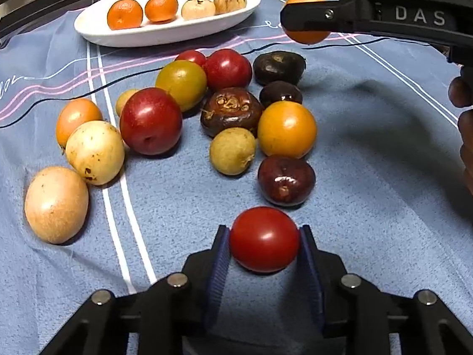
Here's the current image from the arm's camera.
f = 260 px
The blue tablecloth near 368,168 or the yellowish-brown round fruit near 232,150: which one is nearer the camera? yellowish-brown round fruit
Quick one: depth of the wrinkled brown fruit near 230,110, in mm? 166
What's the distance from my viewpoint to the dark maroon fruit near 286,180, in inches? 5.1
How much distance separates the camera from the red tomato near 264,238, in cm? 10.7
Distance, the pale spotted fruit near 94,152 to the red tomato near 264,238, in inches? 4.0
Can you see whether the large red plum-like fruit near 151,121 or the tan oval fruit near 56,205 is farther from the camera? large red plum-like fruit
